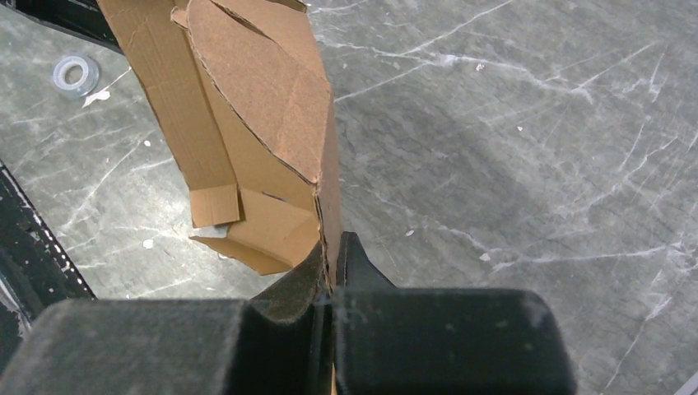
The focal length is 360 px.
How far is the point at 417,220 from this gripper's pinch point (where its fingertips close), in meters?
0.21

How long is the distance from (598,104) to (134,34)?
411mm

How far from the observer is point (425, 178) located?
35.6cm

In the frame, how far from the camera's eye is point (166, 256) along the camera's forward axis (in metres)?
0.36

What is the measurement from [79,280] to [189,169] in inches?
7.01

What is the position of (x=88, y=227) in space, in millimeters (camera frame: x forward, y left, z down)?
(367, 277, 33)

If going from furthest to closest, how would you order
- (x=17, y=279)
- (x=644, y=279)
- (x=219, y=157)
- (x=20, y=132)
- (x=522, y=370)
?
(x=20, y=132) > (x=17, y=279) > (x=644, y=279) > (x=219, y=157) > (x=522, y=370)

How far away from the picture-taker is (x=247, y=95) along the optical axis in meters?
0.11

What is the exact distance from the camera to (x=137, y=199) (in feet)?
1.21

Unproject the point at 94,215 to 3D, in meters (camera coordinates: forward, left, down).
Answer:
(0.369, 0.273, 0.020)

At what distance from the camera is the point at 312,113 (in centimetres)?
11.7

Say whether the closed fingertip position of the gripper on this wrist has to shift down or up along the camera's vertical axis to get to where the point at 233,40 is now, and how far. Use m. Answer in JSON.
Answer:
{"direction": "up", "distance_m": 0.069}

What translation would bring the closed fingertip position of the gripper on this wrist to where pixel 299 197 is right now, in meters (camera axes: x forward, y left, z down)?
(0.181, 0.046, -0.017)

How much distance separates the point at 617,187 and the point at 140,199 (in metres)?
0.48

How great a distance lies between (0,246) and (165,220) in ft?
0.58

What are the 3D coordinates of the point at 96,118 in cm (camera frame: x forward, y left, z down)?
(38.6, 28.3, -8.4)

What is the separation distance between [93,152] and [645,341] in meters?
0.58

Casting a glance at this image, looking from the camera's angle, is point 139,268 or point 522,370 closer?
point 522,370

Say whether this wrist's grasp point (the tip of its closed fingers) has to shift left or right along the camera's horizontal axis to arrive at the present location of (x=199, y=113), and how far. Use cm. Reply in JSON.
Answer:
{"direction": "left", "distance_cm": 11.1}

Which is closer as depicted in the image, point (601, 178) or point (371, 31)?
point (601, 178)

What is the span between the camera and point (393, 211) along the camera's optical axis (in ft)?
1.16

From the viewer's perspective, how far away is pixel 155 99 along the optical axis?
253mm

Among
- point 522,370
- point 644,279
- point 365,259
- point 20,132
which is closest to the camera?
point 522,370

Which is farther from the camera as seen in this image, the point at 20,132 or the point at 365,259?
the point at 20,132

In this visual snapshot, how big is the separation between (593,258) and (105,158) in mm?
504

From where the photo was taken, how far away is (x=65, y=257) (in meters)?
0.36

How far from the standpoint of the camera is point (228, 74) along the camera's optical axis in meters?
0.11
